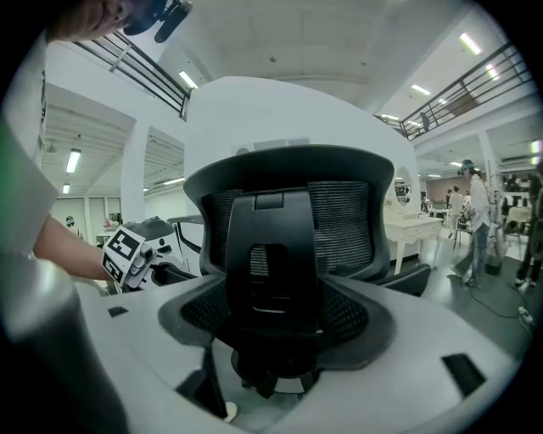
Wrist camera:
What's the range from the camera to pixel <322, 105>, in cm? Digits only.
145.3
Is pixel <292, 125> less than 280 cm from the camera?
yes
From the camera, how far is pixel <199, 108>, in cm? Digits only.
178.0
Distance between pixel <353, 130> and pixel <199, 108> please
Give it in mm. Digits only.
2640
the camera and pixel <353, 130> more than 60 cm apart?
yes
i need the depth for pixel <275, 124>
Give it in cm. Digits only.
151.2
